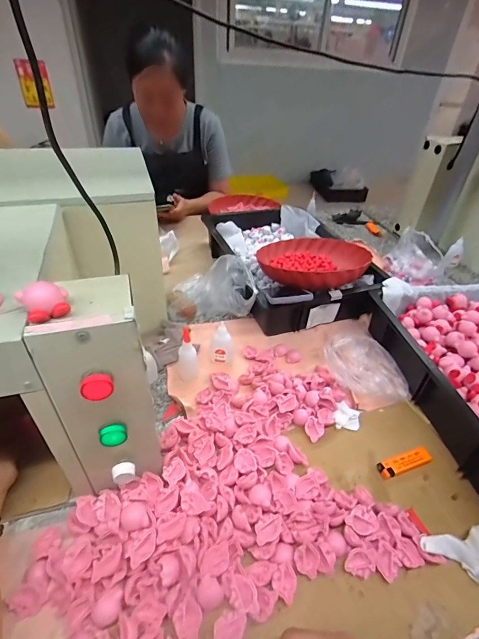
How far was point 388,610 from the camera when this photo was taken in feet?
1.207

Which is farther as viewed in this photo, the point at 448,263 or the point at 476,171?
the point at 448,263

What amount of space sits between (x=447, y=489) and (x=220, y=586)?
337 millimetres

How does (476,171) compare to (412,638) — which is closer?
(412,638)

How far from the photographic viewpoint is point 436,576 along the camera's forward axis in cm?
39.5

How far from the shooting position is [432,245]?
38.15 inches

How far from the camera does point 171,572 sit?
362 millimetres

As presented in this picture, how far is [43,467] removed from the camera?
1.498ft

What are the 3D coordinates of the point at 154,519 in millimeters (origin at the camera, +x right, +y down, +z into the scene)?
(-98, 231, 396)

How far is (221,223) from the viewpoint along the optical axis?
3.177ft

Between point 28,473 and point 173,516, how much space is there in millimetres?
207

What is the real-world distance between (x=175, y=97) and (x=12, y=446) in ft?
3.282

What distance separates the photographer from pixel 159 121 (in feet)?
3.597

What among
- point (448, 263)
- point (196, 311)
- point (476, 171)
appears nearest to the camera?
point (196, 311)

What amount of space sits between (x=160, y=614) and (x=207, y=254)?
2.631 feet

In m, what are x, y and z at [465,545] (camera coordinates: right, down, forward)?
(0.274, 0.274, 0.407)

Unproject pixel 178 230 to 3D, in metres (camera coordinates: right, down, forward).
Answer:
(-0.192, -0.281, 1.109)

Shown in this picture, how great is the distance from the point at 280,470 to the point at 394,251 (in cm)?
79.4

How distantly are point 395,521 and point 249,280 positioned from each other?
44.9 cm

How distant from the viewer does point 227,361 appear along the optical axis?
65.9 centimetres

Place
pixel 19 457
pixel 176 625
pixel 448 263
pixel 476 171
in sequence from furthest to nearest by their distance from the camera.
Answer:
pixel 448 263, pixel 476 171, pixel 19 457, pixel 176 625

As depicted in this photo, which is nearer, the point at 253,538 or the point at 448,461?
the point at 253,538

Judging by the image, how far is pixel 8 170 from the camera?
24.60 inches
